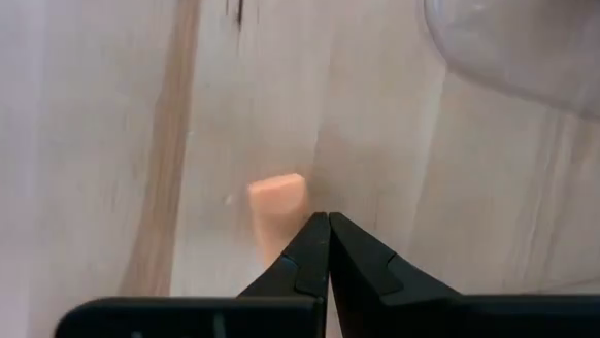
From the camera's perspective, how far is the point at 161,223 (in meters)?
0.11

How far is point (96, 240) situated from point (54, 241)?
12mm

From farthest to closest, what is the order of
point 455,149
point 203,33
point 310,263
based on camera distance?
point 455,149 > point 203,33 > point 310,263

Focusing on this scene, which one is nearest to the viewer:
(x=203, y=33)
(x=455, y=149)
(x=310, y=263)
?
(x=310, y=263)

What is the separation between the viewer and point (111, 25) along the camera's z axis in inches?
3.86

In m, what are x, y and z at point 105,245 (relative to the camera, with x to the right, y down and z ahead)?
(-0.063, 0.025, 0.108)

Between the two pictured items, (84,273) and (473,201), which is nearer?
(84,273)

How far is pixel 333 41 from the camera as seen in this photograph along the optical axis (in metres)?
0.11

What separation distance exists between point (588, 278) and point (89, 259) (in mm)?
200

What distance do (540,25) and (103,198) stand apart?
0.540 ft

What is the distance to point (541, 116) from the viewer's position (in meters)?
0.13

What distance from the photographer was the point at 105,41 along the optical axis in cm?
9.8

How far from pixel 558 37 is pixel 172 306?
0.16 metres

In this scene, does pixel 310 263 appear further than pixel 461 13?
No

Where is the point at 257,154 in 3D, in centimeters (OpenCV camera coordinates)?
(-1.4, -0.5, 11.2)

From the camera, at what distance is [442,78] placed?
11.9cm

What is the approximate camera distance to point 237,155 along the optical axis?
4.36 inches

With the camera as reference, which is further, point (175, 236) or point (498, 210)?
point (498, 210)

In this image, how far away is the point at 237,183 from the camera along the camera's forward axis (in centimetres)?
11.2

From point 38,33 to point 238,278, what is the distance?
0.10 m

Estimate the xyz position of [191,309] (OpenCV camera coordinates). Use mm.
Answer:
(-11, 15, 34)

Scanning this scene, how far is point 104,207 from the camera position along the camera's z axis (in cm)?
10.6

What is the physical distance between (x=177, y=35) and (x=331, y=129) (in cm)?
5.7
